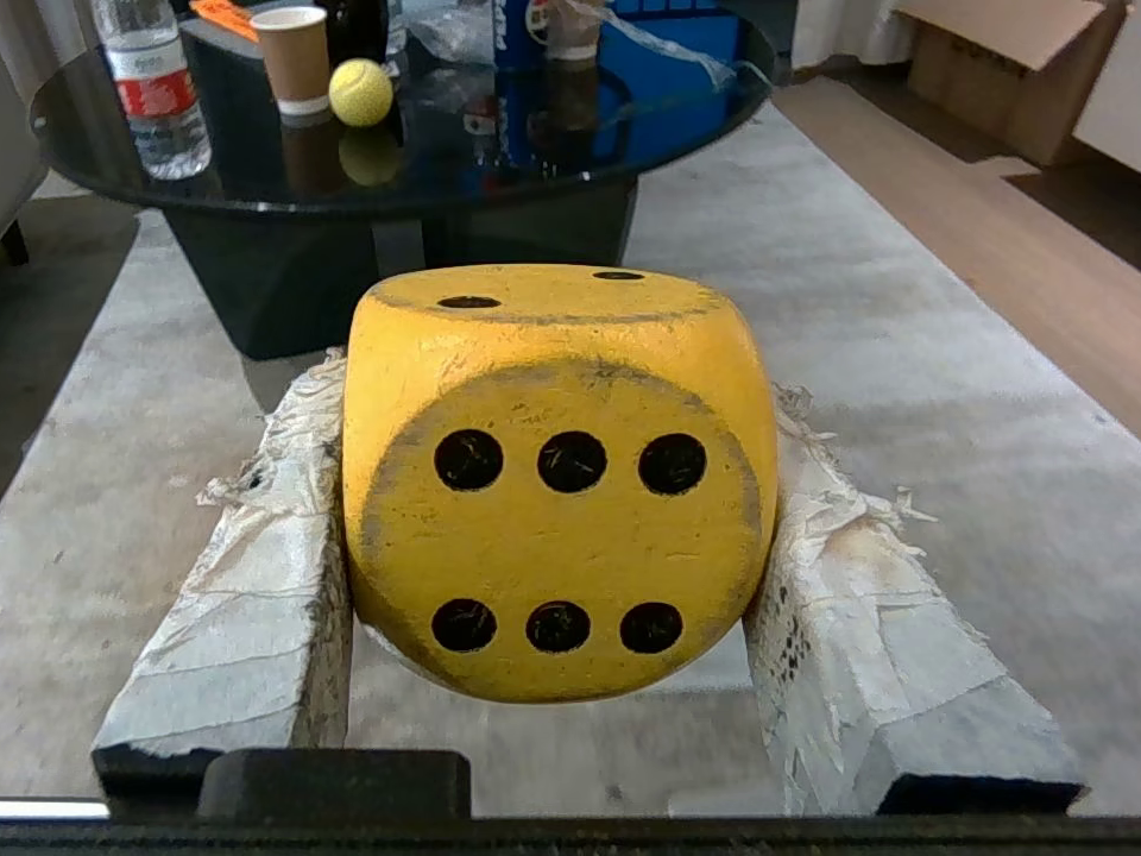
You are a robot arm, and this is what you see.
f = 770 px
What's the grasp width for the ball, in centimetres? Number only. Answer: 6.7
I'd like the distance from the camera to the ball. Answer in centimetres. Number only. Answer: 77.3
